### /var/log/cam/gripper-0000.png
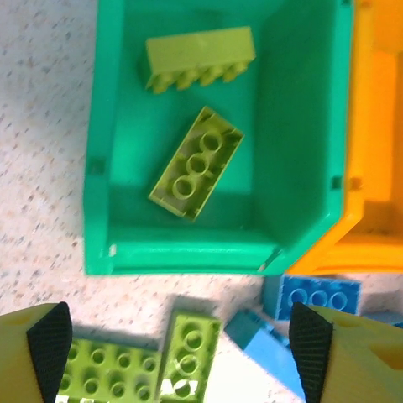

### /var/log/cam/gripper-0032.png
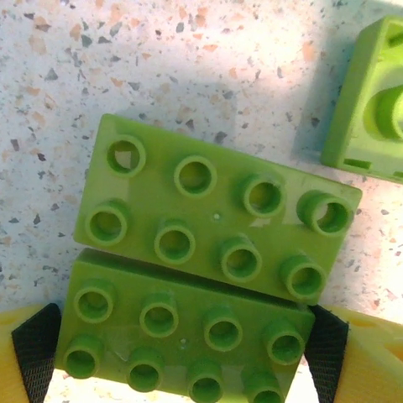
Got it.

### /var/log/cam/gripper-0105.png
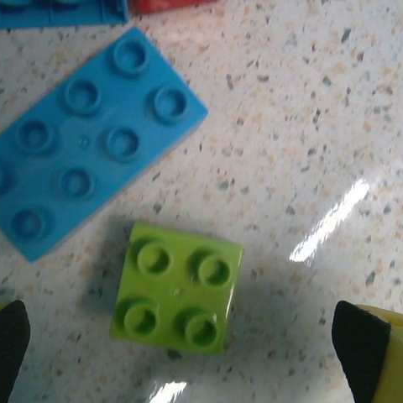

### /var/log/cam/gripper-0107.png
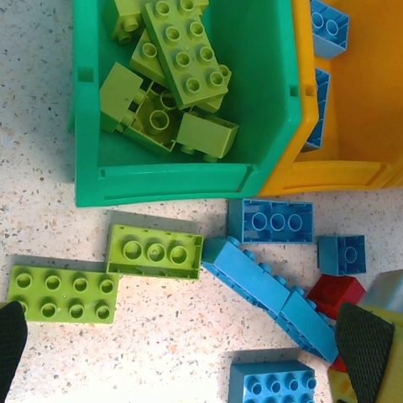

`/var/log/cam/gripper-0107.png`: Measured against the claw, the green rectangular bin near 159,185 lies left.
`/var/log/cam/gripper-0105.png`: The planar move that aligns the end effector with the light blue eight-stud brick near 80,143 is 0.03 m to the left and 0.05 m up.
